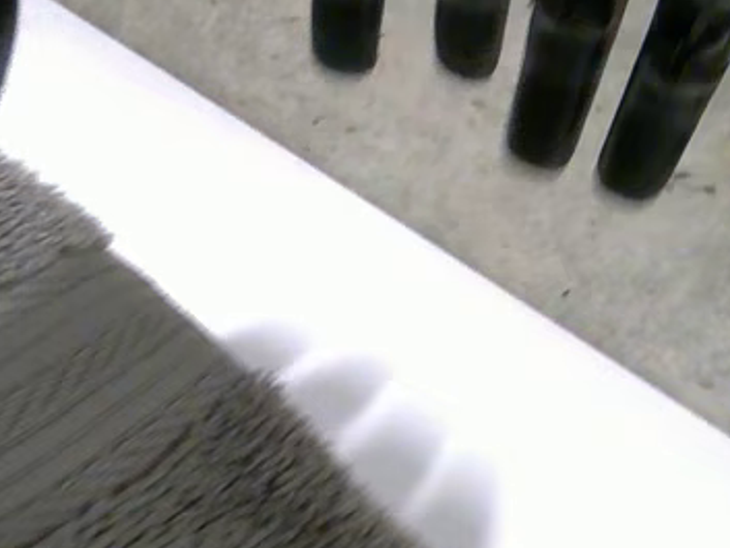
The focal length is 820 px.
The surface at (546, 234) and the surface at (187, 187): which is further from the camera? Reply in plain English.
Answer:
Of the pair the surface at (546, 234) and the surface at (187, 187), the one farther out is the surface at (546, 234).
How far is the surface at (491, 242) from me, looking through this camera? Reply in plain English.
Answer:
The surface at (491, 242) lies at roughly 50.4 centimeters from the camera.
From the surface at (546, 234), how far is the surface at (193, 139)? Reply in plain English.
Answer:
distance from the surface at (546, 234) to the surface at (193, 139) is roughly 21.3 centimeters
